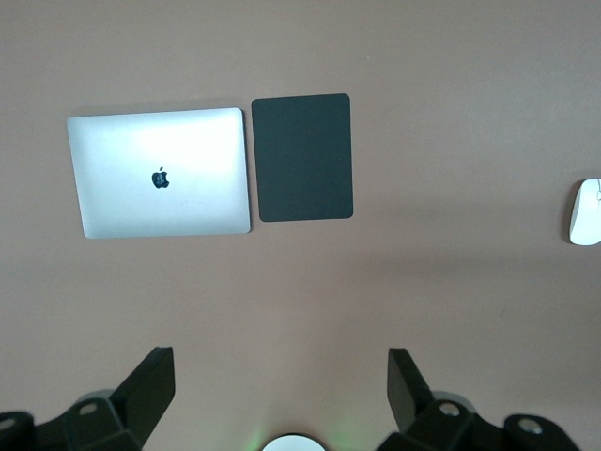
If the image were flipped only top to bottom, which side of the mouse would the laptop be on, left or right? left
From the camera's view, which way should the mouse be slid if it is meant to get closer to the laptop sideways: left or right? left
